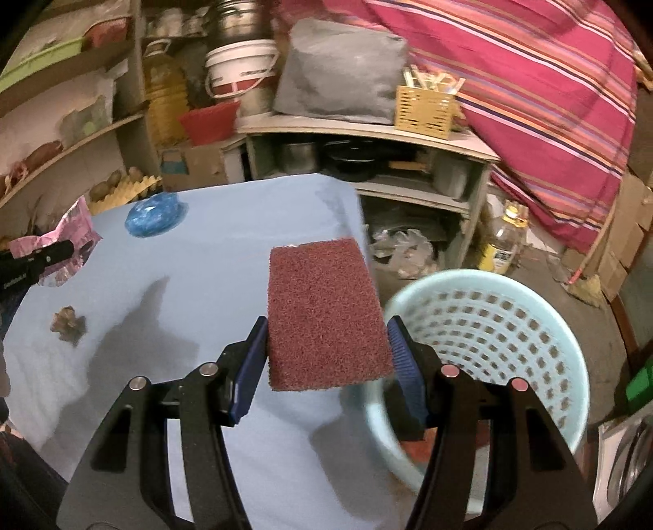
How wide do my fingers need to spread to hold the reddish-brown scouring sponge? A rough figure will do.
5 centimetres

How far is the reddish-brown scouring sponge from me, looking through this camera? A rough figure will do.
11 centimetres

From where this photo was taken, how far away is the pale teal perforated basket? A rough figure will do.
28 centimetres

